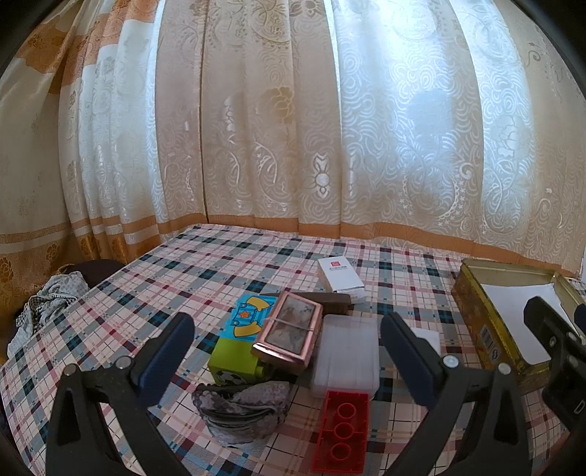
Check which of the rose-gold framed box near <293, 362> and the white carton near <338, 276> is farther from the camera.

the white carton

